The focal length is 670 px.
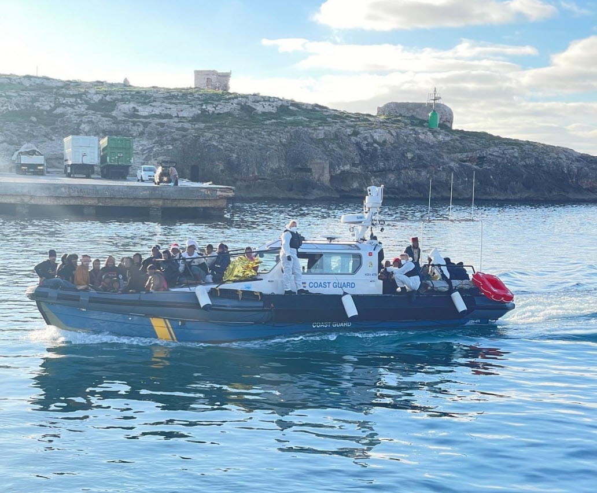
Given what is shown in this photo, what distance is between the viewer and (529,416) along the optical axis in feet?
43.0

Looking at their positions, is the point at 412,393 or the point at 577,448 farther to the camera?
the point at 412,393

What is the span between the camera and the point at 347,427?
12359 millimetres

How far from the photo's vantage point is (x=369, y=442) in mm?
11766

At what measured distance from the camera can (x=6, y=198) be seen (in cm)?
4328

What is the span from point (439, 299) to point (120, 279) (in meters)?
8.79

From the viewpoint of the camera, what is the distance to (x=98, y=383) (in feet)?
47.2

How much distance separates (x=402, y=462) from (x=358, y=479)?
3.35ft

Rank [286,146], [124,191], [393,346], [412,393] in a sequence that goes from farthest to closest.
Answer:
[286,146] → [124,191] → [393,346] → [412,393]

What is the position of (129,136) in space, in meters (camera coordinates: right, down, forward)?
(-18.36, -12.00, 72.69)

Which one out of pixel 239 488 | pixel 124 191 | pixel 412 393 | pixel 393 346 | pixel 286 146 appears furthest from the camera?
pixel 286 146

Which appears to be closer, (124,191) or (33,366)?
(33,366)

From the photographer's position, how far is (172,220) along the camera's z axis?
46156mm

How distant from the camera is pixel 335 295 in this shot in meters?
17.9

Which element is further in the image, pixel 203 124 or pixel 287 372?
pixel 203 124

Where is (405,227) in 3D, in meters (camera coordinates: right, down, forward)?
(7.49, -1.31, 46.59)

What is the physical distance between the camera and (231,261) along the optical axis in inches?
725

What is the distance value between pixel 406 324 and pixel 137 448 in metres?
9.61

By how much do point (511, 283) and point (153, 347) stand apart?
15.8 meters

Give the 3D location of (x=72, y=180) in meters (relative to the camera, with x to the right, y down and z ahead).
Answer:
(-17.52, -5.09, 51.78)

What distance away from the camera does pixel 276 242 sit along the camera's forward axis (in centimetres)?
1805

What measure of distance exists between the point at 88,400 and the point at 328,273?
7305mm

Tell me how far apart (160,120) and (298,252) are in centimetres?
6328
